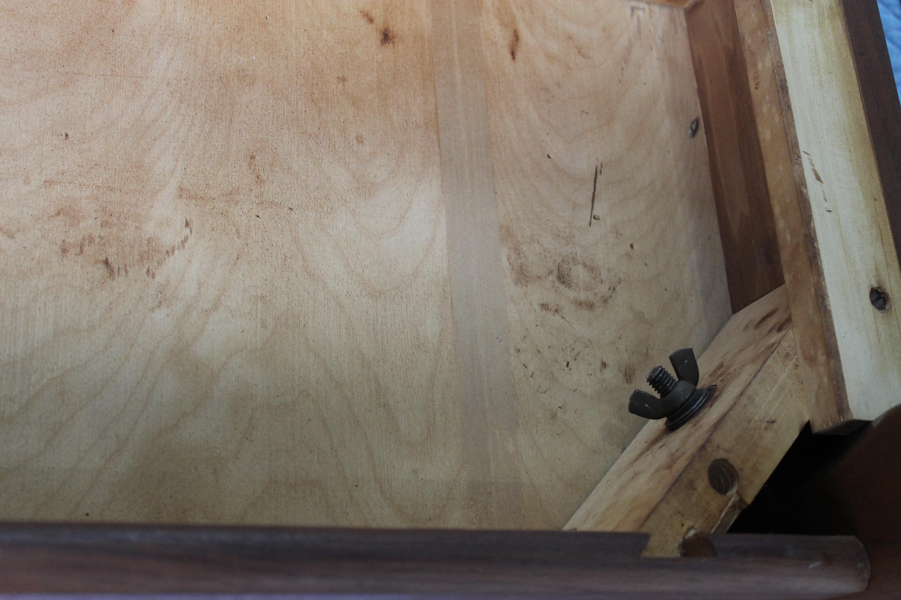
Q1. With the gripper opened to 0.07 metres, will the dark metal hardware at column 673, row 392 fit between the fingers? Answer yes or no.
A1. Yes.

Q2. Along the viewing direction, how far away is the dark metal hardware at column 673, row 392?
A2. Its depth is about 0.547 metres.

